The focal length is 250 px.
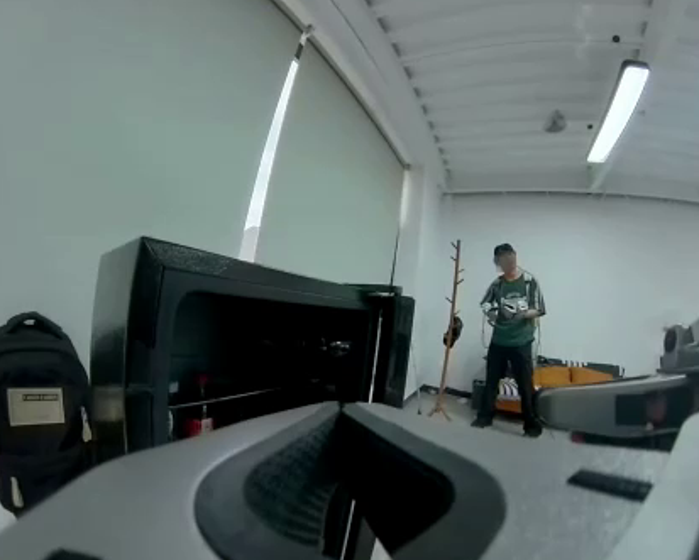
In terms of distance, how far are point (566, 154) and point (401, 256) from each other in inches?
91.54

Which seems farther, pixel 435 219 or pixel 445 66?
pixel 435 219

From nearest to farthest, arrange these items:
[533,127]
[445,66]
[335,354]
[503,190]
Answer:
[335,354] → [445,66] → [533,127] → [503,190]

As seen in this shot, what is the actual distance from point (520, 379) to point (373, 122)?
102.16 inches

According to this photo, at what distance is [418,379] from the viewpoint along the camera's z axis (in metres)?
3.043

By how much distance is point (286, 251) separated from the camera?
1.228m

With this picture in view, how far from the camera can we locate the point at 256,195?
3.413 feet

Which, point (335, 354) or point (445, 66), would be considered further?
point (445, 66)

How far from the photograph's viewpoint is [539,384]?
90.44 inches

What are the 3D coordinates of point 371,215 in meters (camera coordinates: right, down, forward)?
(0.180, -0.524, 2.027)

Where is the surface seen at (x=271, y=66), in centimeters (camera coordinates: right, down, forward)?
(-37.5, -104.9, 99.9)

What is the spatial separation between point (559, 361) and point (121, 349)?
3.671 metres

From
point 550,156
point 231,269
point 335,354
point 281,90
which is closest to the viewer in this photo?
point 231,269

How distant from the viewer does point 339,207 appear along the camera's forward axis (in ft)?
5.293

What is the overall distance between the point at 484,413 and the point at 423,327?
1150mm

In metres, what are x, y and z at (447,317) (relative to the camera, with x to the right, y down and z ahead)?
(1.278, 0.485, 3.189)

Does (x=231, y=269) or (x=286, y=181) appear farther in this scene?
(x=286, y=181)

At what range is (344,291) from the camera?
36.0cm

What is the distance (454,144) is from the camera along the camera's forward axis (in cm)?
264.8

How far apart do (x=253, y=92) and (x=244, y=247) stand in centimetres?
71.0

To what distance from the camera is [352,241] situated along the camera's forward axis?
1791 millimetres

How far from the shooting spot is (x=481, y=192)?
323.7cm

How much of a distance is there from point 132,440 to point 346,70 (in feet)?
6.705
